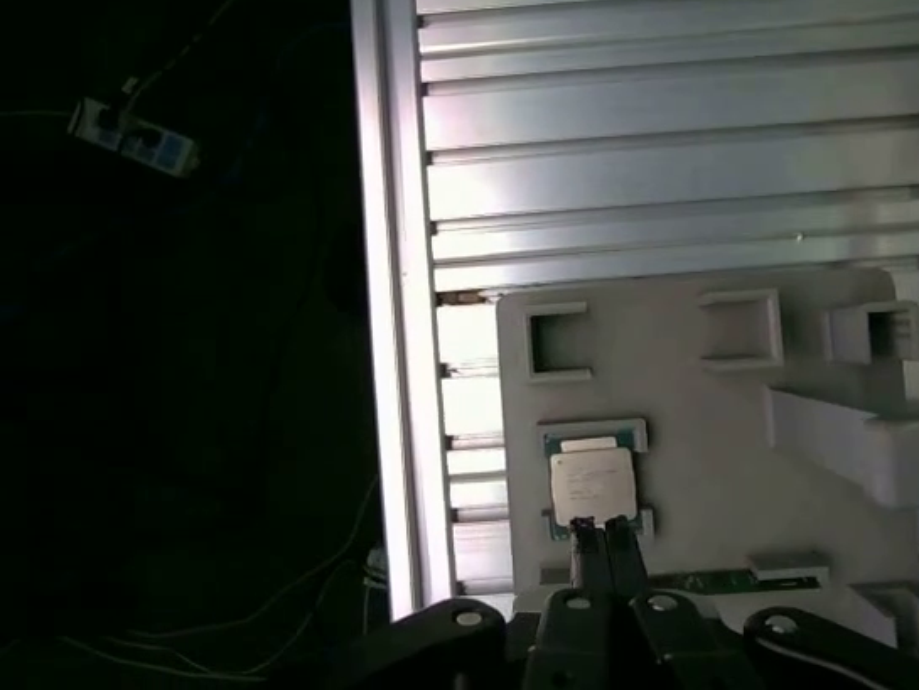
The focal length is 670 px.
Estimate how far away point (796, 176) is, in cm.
37.0
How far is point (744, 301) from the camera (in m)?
0.332
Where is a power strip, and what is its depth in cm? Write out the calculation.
Location: (140, 140)
Opposite edges: (74, 115), (196, 163)
Size in pixels = sqrt((196 - 74)^2 + (163 - 115)^2) = 131 px
True size ≈ 24.6 cm
Depth = focal length * true size / size in pixels = 670 * 24.6 / 131 = 125.8 cm
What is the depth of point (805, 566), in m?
0.336
